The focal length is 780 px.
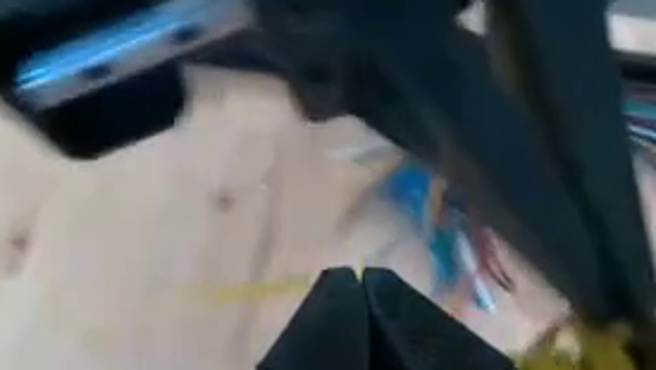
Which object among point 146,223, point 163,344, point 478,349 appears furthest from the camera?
point 146,223

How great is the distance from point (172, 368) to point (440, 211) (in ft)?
0.588

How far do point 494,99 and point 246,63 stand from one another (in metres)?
0.450

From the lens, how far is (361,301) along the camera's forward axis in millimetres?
92

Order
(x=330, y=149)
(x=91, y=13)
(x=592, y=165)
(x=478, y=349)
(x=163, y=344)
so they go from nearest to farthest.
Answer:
(x=478, y=349)
(x=592, y=165)
(x=91, y=13)
(x=163, y=344)
(x=330, y=149)

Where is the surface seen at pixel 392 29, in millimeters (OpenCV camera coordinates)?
(10, -25, 124)

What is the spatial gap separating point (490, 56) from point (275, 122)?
0.391m

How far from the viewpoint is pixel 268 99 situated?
20.97 inches

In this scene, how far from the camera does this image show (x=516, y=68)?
0.121 m

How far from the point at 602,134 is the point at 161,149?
15.00 inches

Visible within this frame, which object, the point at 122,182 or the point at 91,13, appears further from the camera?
the point at 122,182

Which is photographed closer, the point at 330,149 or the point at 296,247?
the point at 296,247

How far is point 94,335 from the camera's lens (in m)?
0.354

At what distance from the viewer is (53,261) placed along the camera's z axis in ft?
1.270

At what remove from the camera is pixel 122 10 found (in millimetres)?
151

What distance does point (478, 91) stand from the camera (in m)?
0.124

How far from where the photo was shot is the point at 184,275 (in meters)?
0.392

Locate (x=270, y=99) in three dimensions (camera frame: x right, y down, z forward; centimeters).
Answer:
(-4.0, -5.9, 53.3)

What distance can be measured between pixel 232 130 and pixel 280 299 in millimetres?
148

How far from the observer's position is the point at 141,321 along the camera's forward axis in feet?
1.196

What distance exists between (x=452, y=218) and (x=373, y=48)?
32.7 centimetres

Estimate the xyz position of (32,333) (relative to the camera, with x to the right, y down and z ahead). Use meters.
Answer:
(-0.137, 0.068, 0.350)

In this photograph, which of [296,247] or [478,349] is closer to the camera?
[478,349]
